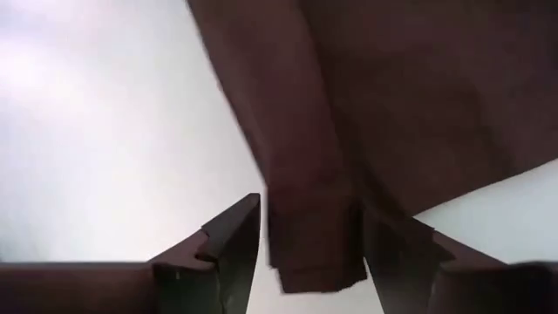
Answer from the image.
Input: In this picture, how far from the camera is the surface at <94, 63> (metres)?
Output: 0.234
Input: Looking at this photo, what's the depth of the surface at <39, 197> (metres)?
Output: 0.259
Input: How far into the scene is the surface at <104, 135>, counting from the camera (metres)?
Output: 0.228
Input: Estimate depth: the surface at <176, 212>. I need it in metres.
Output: 0.198
